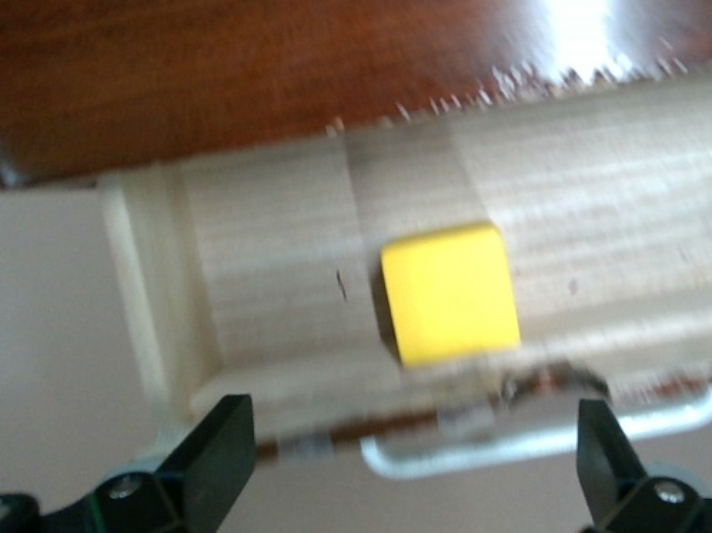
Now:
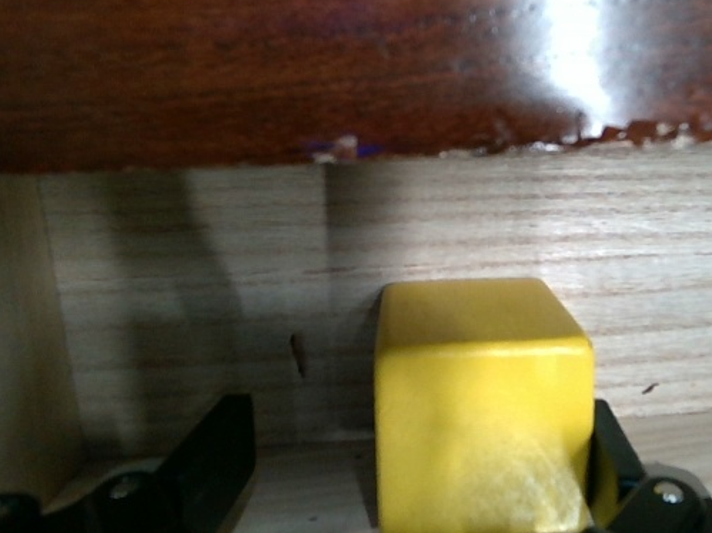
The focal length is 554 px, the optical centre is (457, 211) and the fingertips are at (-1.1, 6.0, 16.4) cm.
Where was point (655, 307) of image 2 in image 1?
[567, 230]
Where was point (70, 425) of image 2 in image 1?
[213, 341]
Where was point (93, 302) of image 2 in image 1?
[219, 263]
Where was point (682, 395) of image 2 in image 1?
[598, 292]
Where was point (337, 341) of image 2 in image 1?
[366, 276]
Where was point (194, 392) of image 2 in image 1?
[283, 316]
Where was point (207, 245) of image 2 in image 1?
[282, 221]
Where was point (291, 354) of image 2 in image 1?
[338, 286]
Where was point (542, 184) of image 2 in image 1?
[478, 159]
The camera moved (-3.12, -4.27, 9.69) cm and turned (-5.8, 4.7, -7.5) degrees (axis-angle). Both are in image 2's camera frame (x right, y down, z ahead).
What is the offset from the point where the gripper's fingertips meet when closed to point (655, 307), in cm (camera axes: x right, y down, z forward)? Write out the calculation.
Same point in image 1: (567, 230)
Lens distortion: small
Without the rotation = (567, 230) rotated by (5.8, -4.7, 7.5) degrees = (521, 185)
Disparity in x = 521 - 655 = -134 px
Pixels from centre = 521 - 457 = 64 px
Depth = (focal length × move right - pixels from centre × move ahead) / disparity = (554 × (-3.12) - 64 × 9.69) / (-134) = (-1728.48 - 620.16) / (-134) = -2348.64 / (-134) = 17.5 cm
Right of the camera = (x - centre x) × depth / focal length = (655 - 457) × 17.5 / 554 = 6.3 cm
Down from the camera = (y - centre y) × depth / focal length = (307 - 211) × 17.5 / 554 = 3.0 cm
Offset = (right, down, depth) - fingertips = (6.3, 3.0, 17.5) - (-1.1, 6.0, 16.4) = (7.4, -3.0, 1.1) cm
Would the fingertips close on that exact spot? no
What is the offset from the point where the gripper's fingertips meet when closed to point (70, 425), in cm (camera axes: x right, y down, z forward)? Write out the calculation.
Same point in image 1: (213, 341)
Lens distortion: small
Without the rotation = (213, 341) rotated by (5.8, -4.7, 7.5) degrees = (149, 251)
Disparity in y = 251 - 425 = -174 px
Pixels from centre = 251 - 211 = 40 px
Depth = (focal length × move down - pixels from centre × move ahead) / disparity = (554 × (-4.27) - 40 × 9.69) / (-174) = (-2365.58 - 387.6) / (-174) = -2753.18 / (-174) = 15.8 cm
Right of the camera = (x - centre x) × depth / focal length = (70 - 457) × 15.8 / 554 = -11.0 cm
Down from the camera = (y - centre y) × depth / focal length = (425 - 211) × 15.8 / 554 = 6.1 cm
Offset = (right, down, depth) - fingertips = (-11.0, 6.1, 15.8) - (-1.1, 6.0, 16.4) = (-9.9, 0.1, -0.6) cm
Would the fingertips close on that exact spot? no
